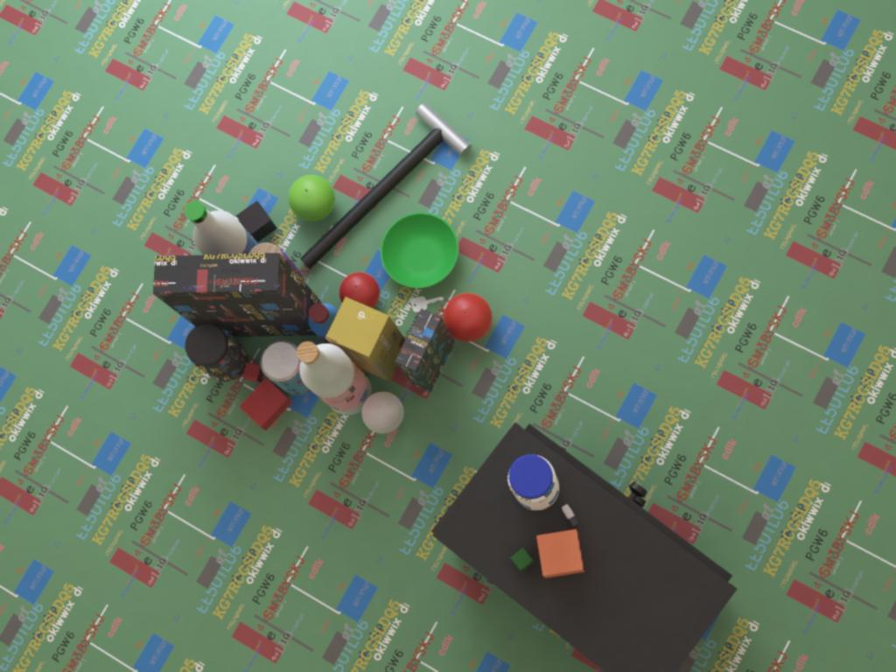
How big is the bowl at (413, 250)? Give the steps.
True size ≈ 12.7 cm
Endpoints: (381, 250), (458, 250)
Size in the image = 458 - 381 = 77 px
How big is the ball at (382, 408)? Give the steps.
True size ≈ 6.5 cm
Endpoints: (382, 392), (382, 433)
Size in the image = 433 - 392 = 41 px
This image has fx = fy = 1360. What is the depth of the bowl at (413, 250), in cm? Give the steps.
Depth = focal length * true size / size in the image = 1360 * 12.7 / 77 = 224.3 cm
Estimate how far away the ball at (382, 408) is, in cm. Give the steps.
Depth = focal length * true size / size in the image = 1360 * 6.5 / 41 = 215.6 cm
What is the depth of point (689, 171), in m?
2.225
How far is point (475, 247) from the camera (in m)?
2.242
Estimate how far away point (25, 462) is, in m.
2.256
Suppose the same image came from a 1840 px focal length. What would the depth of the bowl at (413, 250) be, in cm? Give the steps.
Depth = focal length * true size / size in the image = 1840 * 12.7 / 77 = 303.5 cm
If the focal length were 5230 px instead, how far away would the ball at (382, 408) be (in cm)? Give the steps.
Depth = focal length * true size / size in the image = 5230 * 6.5 / 41 = 829.1 cm
